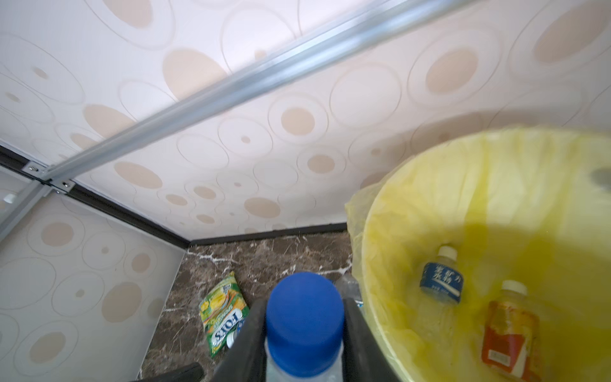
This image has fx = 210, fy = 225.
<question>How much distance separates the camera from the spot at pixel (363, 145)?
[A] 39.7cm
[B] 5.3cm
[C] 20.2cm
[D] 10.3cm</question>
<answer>[A] 39.7cm</answer>
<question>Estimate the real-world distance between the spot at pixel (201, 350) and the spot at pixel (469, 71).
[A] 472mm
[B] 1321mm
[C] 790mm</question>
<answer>[C] 790mm</answer>
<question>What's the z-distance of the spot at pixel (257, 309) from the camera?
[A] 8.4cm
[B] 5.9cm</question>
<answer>[A] 8.4cm</answer>
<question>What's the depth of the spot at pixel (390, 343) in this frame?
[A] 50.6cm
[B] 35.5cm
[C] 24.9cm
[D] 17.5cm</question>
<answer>[D] 17.5cm</answer>
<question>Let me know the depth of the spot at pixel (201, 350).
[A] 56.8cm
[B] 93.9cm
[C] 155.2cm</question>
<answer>[A] 56.8cm</answer>
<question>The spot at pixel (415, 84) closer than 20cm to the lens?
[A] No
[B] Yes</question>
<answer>[A] No</answer>
